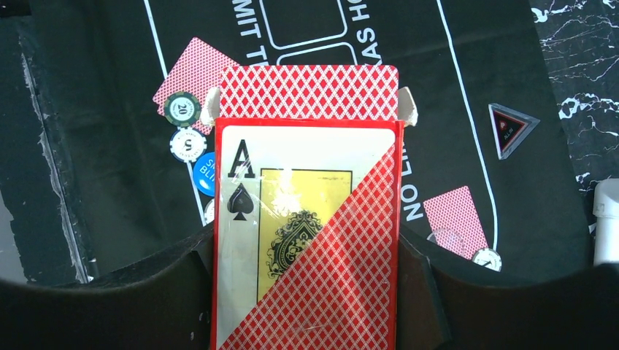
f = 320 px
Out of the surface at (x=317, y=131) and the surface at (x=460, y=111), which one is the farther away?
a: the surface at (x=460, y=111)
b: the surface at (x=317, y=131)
a
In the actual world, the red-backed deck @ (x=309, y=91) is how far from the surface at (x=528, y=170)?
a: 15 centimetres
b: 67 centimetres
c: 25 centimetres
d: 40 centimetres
d
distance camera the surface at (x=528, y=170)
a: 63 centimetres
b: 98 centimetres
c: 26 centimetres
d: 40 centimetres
d
